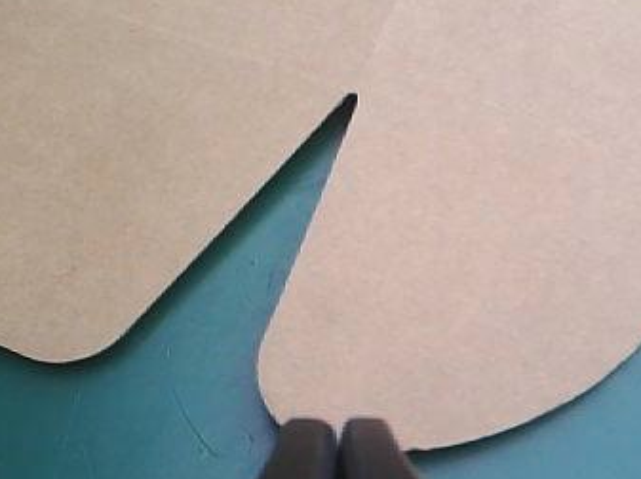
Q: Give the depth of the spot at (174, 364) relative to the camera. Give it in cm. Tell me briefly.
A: Looks like 23.1 cm.
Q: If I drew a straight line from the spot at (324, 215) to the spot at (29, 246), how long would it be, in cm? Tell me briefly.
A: About 7.6 cm apart.
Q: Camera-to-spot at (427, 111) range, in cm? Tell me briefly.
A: About 25.8 cm.
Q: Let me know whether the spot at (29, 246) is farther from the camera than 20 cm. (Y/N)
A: Y
